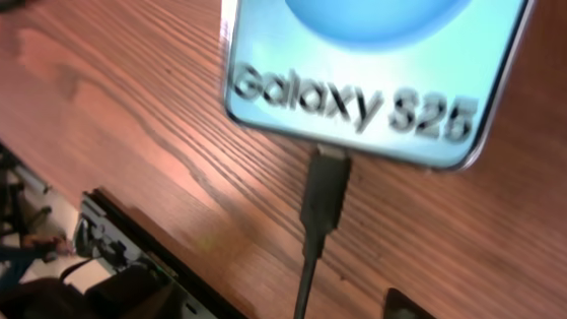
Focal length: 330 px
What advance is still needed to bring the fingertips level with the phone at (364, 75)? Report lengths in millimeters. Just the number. 14
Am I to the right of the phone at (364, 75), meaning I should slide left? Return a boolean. False
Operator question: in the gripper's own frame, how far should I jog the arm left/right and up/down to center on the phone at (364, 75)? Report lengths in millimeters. right 21, then up 61
